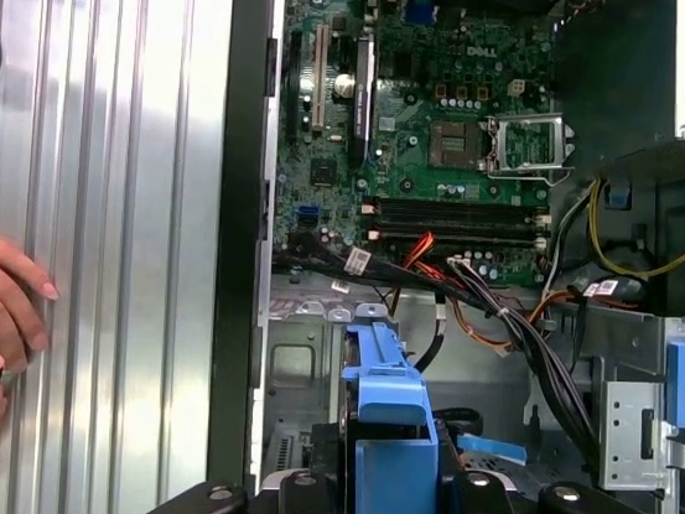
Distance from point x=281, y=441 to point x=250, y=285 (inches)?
7.8

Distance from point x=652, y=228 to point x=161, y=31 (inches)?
18.4

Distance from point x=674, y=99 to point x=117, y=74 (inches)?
16.4

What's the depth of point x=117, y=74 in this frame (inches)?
16.4

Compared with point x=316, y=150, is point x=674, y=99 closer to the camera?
Yes

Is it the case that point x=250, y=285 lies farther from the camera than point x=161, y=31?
No

